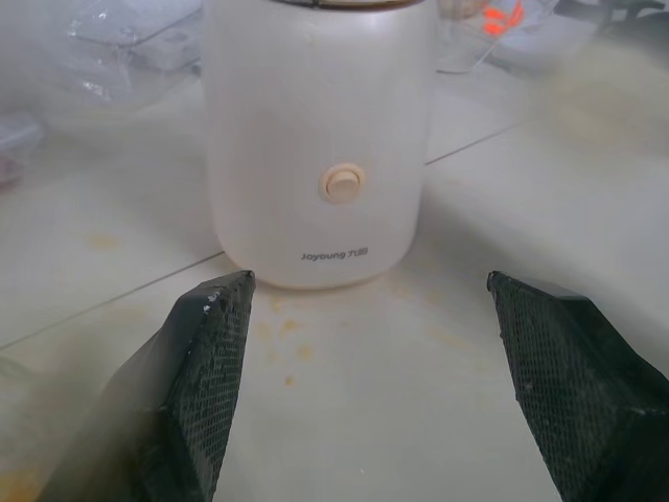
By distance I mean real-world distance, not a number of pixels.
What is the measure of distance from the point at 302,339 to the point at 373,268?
0.06m

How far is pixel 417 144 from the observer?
0.20m

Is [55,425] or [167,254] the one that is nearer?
[55,425]

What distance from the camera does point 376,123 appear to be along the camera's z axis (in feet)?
0.59

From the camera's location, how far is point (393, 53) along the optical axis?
0.17 metres

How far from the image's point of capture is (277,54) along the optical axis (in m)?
0.17

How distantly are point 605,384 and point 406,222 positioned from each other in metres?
0.18

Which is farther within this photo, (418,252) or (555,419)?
(418,252)

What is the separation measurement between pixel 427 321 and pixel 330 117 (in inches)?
4.80

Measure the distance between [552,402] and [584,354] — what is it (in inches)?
0.54

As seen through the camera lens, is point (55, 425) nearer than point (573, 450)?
No

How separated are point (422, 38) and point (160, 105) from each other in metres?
0.30

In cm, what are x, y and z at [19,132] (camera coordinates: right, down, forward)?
(-22.3, -8.5, 28.8)

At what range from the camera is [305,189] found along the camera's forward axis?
19.9cm

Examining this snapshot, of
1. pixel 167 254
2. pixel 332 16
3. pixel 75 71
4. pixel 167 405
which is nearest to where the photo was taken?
pixel 167 405

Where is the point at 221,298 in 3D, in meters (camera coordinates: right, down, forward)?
(-0.022, 0.009, 0.080)

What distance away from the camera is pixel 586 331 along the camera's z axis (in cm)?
7.0

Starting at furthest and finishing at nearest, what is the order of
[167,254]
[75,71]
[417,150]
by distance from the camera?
1. [75,71]
2. [167,254]
3. [417,150]

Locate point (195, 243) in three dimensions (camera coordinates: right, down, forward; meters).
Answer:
(-0.089, -0.006, 0.266)

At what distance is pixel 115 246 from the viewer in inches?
10.18

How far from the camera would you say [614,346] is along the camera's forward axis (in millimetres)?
66

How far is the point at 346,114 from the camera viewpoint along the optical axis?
0.574 ft

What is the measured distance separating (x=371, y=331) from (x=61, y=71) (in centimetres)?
35.5
